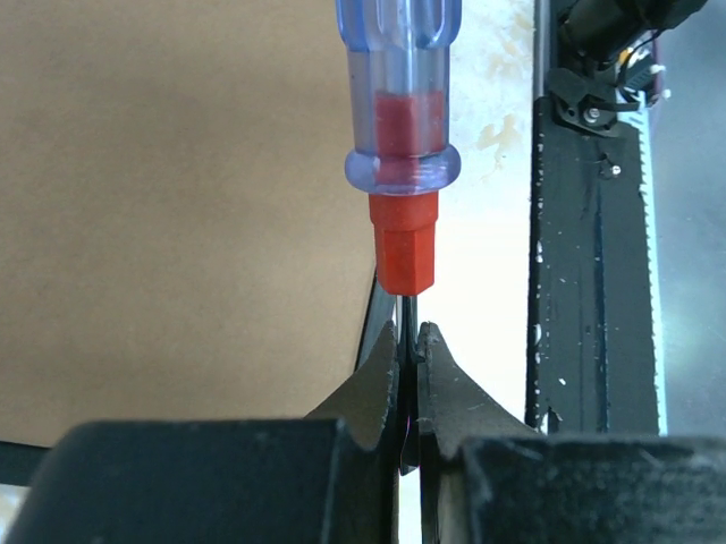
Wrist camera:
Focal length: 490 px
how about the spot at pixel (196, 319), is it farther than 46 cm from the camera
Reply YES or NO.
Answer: NO
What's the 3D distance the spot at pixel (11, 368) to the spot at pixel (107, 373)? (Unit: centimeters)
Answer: Somewhere around 3.8 cm.
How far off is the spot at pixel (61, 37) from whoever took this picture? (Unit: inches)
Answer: I'd say 11.3 in.
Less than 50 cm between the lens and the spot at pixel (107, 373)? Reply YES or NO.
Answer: YES
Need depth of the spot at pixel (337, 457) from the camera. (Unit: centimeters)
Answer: Its depth is about 3.7 cm.
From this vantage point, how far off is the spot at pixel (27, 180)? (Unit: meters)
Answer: 0.262 m.
